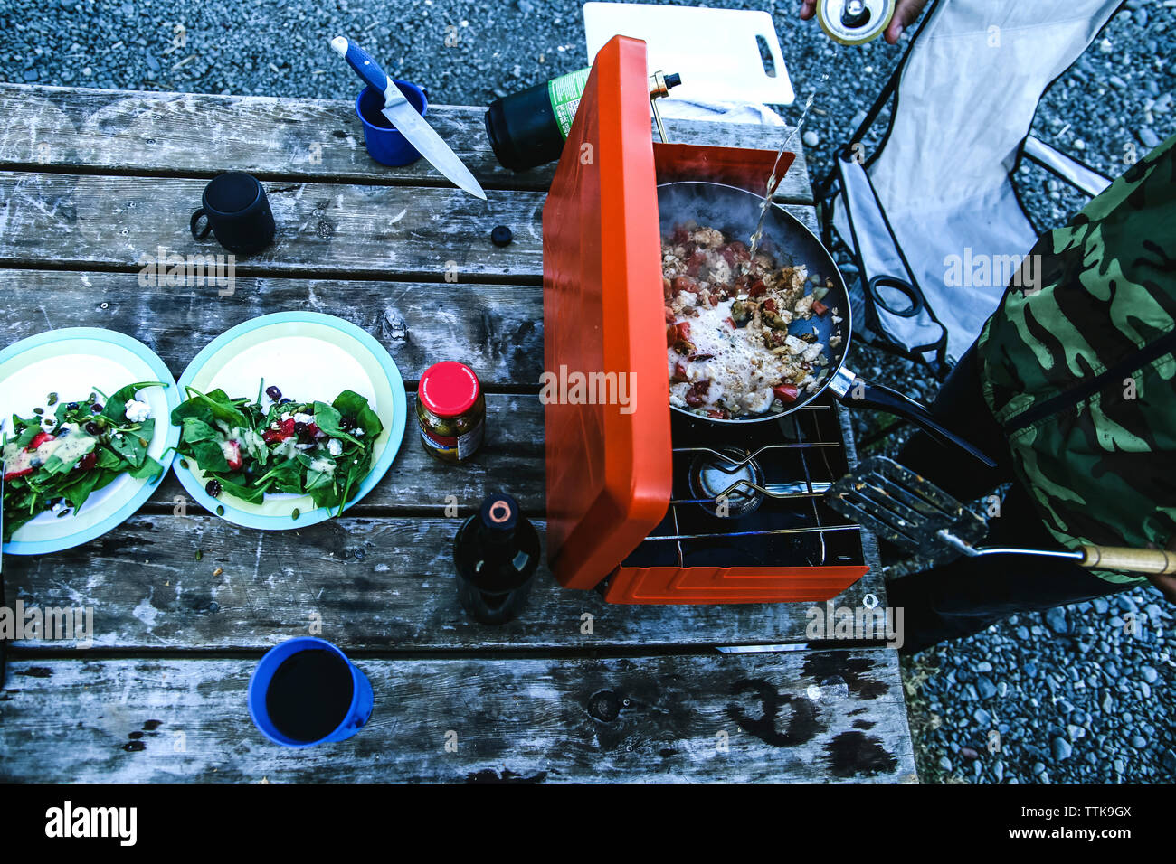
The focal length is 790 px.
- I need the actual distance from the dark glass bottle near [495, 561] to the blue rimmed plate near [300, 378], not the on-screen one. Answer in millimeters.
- Approx. 325 millimeters.
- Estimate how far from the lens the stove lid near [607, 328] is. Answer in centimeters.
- Approx. 62.6 centimeters.
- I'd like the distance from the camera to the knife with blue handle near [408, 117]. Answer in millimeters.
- Approx. 921 millimeters.
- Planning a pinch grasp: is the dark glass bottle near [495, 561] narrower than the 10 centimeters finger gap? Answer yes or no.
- Yes.
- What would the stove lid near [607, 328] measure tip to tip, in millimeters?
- Approx. 459 millimeters.
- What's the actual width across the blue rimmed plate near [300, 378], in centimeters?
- Approx. 25.6 centimeters.
